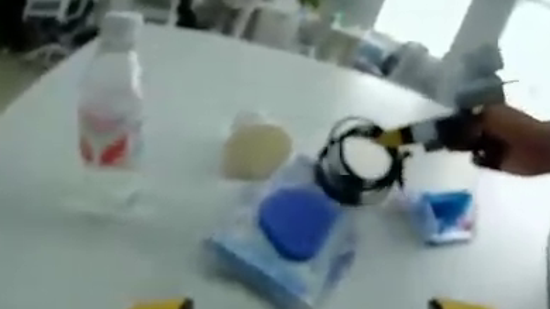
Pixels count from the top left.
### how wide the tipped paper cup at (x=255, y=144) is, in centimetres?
Approx. 7 centimetres

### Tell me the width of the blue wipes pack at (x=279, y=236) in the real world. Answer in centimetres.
Approx. 13 centimetres

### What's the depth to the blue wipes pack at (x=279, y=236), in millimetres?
Approx. 273 millimetres

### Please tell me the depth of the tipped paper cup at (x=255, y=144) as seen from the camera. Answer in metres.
Approx. 0.33 metres

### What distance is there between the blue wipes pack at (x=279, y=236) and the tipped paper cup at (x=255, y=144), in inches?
Approx. 4 inches

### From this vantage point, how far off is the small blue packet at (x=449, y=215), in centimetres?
Approx. 41 centimetres

